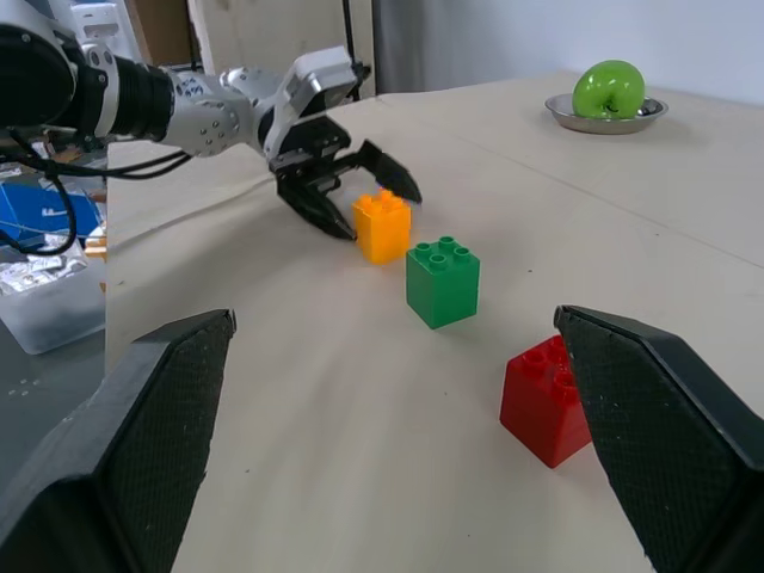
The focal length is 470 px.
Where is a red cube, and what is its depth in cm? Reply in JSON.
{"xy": [542, 411], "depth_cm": 18.8}
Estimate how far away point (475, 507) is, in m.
0.183
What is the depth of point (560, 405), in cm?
18.0
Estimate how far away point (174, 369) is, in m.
0.073
